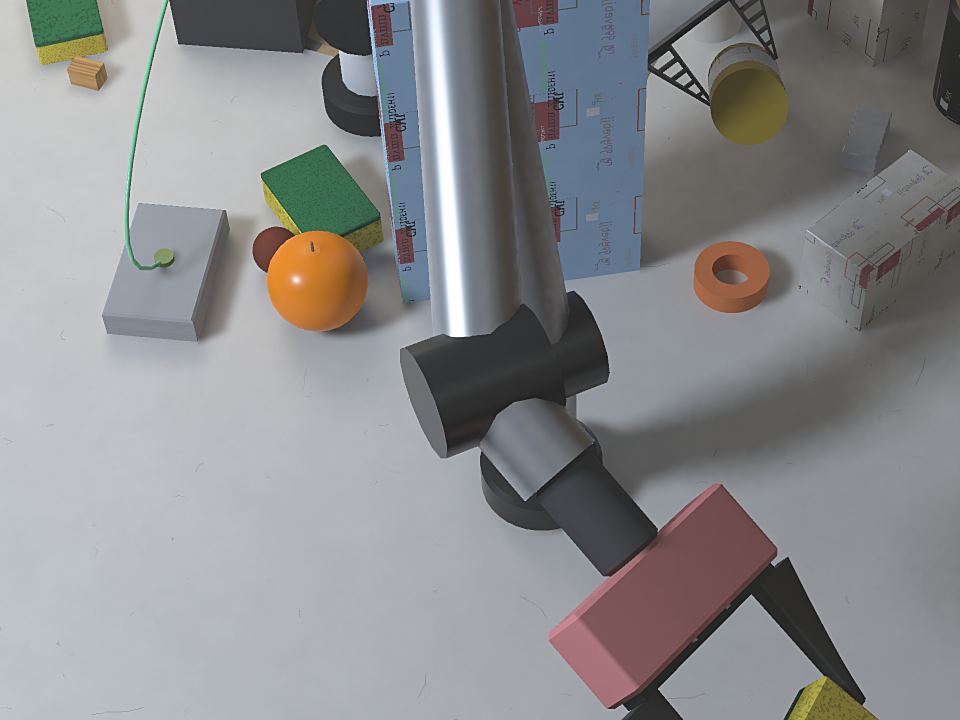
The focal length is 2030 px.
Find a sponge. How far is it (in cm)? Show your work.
Position in the image: (321, 199)
Endpoints: (291, 231), (354, 181)
Size in pixels = √((354 - 291)² + (231 - 181)²) = 80 px
Real size ≈ 6.9 cm
Depth = focal length · real size / size in pixels = 2030 · 6.9 / 80 = 175.1 cm
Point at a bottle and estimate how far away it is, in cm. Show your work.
Position in the image: (746, 94)
Endpoints: (709, 98), (784, 89)
Size in pixels = √((784 - 709)² + (98 - 89)²) = 76 px
Real size ≈ 5.8 cm
Depth = focal length · real size / size in pixels = 2030 · 5.8 / 76 = 154.9 cm
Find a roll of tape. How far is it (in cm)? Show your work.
Position in the image: (731, 293)
Endpoints: (694, 277), (768, 277)
Size in pixels = 768 - 694 = 74 px
Real size ≈ 6.0 cm
Depth = focal length · real size / size in pixels = 2030 · 6.0 / 74 = 164.6 cm
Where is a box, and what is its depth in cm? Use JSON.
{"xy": [882, 240], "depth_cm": 159.3}
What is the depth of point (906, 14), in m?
1.784
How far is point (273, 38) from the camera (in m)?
1.837
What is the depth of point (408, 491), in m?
1.552
